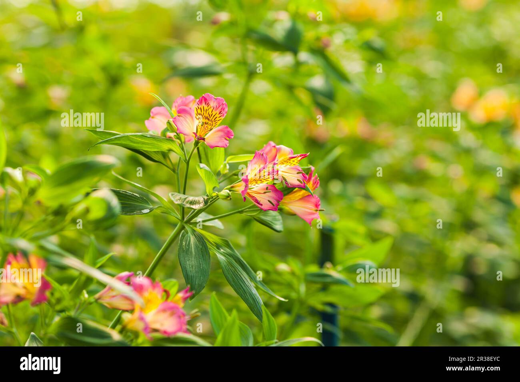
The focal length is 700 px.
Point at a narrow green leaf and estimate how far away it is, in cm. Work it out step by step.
Location: (143, 143)
Edges: (92, 146), (179, 147)
Size in pixels = sqrt((179 - 92)^2 + (147 - 146)^2) = 87 px
True size ≈ 9.4 cm
Distance from the camera = focal length * true size / size in pixels = 700 * 9.4 / 87 = 75.6 cm
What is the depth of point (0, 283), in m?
0.715
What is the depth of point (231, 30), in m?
1.153
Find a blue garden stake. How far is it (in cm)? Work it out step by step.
Location: (326, 316)
Edges: (326, 226), (331, 345)
Size in pixels = sqrt((331 - 326)^2 + (345 - 226)^2) = 119 px
True size ≈ 18.9 cm
Distance from the camera = focal length * true size / size in pixels = 700 * 18.9 / 119 = 111.2 cm
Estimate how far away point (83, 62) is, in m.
1.430
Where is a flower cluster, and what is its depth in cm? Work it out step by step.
Location: (260, 164)
Edges: (156, 107), (318, 208)
Size in pixels = sqrt((318 - 156)^2 + (208 - 107)^2) = 191 px
True size ≈ 21.0 cm
Distance from the camera = focal length * true size / size in pixels = 700 * 21.0 / 191 = 77.0 cm
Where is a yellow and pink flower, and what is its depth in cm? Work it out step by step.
Location: (152, 308)
Edges: (104, 289), (187, 321)
Size in pixels = sqrt((187 - 104)^2 + (321 - 289)^2) = 89 px
True size ≈ 9.1 cm
Distance from the camera = focal length * true size / size in pixels = 700 * 9.1 / 89 = 71.6 cm
